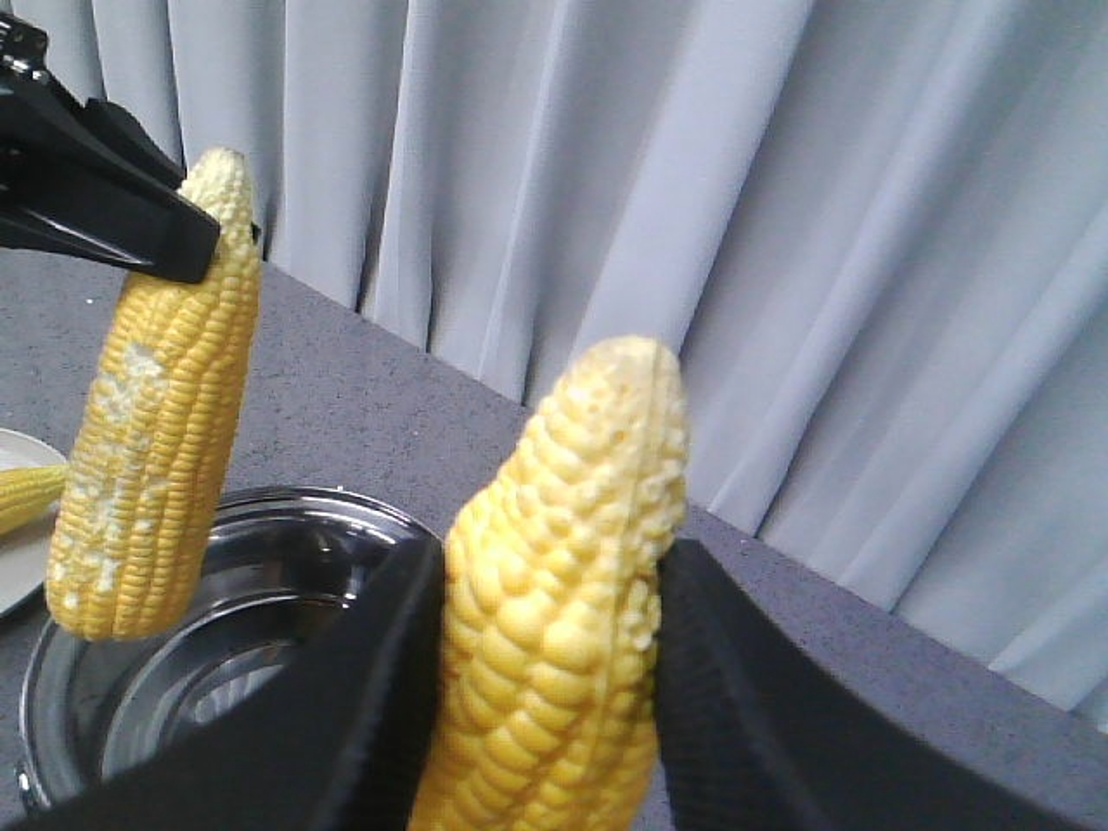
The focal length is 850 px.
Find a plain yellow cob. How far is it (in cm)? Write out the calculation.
Pixel: (151, 450)
Edges: (104, 638), (226, 151)
Apparent span = √((226 - 104)² + (638 - 151)²) = 502 px
True span ≈ 17.7 cm
Distance from the camera = focal length × true span / apparent span = 850 × 17.7 / 502 = 30.0 cm
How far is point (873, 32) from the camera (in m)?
0.542
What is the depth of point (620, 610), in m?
0.098
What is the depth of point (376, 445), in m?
0.764
